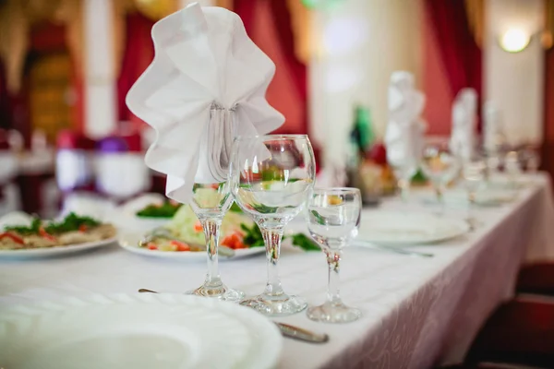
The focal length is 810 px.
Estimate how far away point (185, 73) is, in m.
0.799
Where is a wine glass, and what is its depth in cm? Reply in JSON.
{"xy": [272, 201], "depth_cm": 74.5}
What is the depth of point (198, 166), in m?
0.799
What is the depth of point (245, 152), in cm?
74.7
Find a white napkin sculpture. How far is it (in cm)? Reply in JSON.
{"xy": [404, 121], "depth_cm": 159.9}
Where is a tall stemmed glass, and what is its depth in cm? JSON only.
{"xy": [213, 220], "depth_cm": 80.6}
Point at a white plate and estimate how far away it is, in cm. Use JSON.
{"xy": [180, 255], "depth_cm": 91.5}
